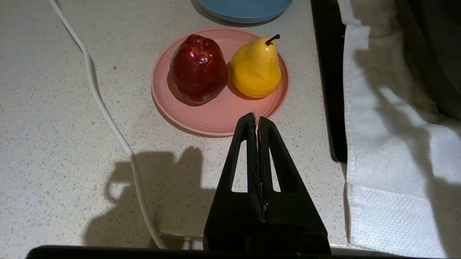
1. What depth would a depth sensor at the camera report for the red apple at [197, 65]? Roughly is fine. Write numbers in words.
twenty-seven centimetres
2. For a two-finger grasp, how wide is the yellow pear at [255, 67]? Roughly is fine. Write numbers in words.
six centimetres
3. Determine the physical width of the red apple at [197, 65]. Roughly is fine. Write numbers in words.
seven centimetres
